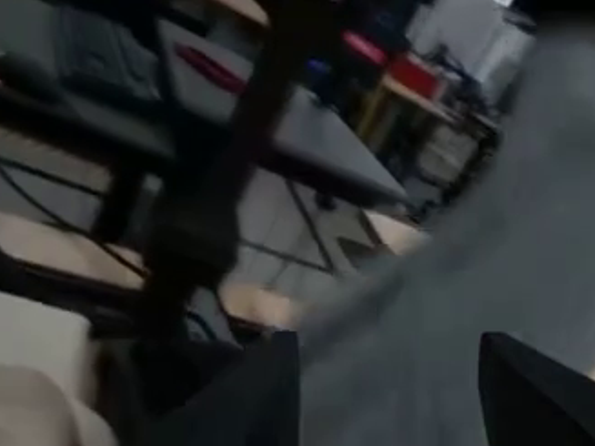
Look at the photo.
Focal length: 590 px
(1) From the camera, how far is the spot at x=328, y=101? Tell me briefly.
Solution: Close to 138.8 cm.
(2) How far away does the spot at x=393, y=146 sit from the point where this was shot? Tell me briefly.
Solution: About 423.0 cm.
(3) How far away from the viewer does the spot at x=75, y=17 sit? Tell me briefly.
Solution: That's 115.1 cm.
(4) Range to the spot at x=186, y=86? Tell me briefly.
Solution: Maybe 98.8 cm.
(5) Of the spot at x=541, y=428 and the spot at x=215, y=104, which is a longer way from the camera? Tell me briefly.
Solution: Looks like the spot at x=215, y=104.
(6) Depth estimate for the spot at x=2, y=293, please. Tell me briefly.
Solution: 52.3 cm from the camera.
